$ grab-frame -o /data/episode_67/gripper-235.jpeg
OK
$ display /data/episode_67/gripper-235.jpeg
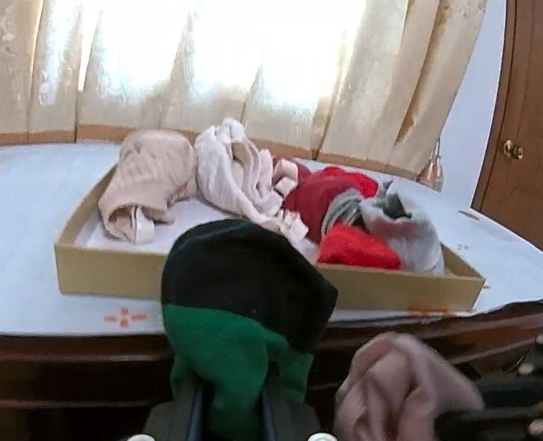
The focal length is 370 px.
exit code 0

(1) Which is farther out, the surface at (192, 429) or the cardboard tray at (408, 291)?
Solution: cardboard tray at (408, 291)
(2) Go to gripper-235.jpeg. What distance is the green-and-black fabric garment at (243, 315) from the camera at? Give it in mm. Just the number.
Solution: 103
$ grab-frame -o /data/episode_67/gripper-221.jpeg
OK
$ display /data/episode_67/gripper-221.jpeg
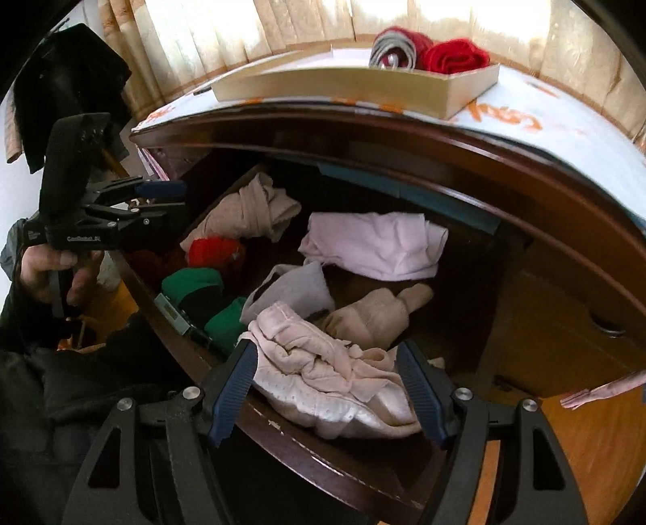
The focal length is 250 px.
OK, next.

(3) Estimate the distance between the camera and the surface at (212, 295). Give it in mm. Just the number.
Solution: 207
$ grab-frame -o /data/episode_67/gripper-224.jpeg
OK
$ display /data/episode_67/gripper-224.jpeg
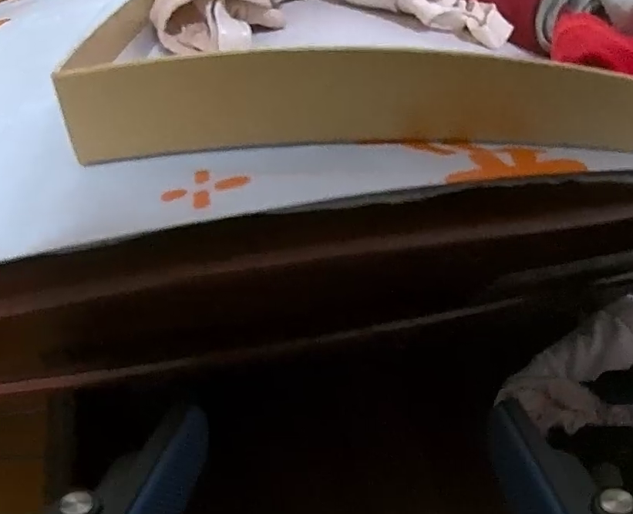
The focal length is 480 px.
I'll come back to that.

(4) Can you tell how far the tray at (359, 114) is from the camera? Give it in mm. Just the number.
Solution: 122
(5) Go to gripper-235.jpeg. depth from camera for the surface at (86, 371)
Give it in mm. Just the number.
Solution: 143
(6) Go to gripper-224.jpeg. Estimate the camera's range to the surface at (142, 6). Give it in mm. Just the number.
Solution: 186
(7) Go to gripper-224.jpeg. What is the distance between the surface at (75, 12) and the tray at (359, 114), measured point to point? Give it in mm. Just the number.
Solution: 304
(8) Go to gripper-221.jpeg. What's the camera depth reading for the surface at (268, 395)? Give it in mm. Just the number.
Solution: 129
